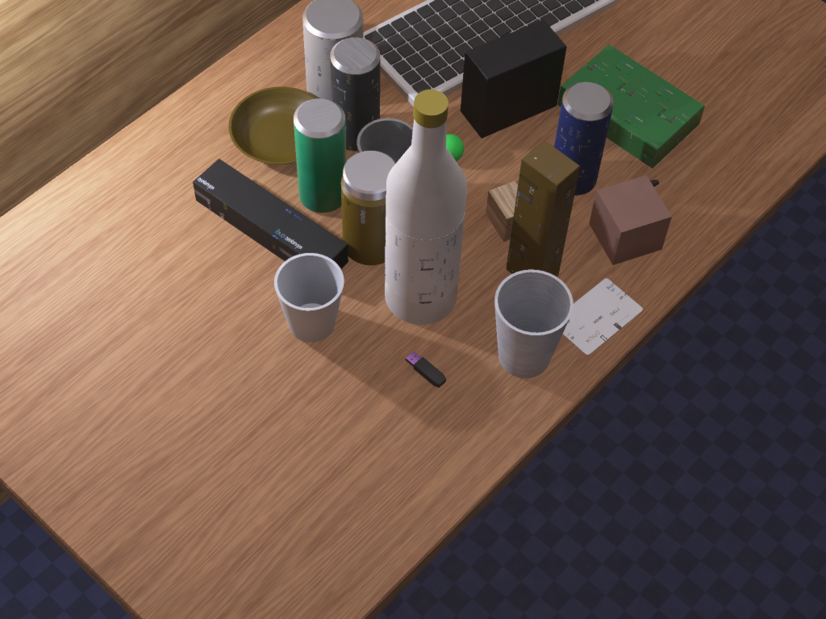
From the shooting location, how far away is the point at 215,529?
1.300 metres

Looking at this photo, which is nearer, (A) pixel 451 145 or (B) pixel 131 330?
(B) pixel 131 330

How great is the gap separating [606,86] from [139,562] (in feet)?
2.437

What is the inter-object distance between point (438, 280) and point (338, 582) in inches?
12.22

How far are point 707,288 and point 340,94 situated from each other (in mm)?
1205

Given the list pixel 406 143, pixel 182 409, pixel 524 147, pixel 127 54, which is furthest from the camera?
pixel 127 54

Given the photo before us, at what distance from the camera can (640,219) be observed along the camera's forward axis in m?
1.438

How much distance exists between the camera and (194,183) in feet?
4.862

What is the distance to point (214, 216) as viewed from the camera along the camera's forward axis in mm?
1500

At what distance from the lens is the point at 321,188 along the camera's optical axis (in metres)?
1.464

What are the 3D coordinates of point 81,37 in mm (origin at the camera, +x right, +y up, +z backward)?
(-408, 336, -1702)

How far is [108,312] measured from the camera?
1429mm

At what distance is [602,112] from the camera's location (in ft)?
4.656

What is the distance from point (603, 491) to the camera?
2.273m

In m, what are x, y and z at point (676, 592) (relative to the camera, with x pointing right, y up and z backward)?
(0.416, -0.448, -2.179)

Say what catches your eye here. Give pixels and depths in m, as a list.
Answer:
- cup (310, 290): 1.422 m
- box (264, 215): 1.459 m

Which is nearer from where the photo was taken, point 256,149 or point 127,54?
point 256,149

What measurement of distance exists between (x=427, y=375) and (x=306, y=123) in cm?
28.3
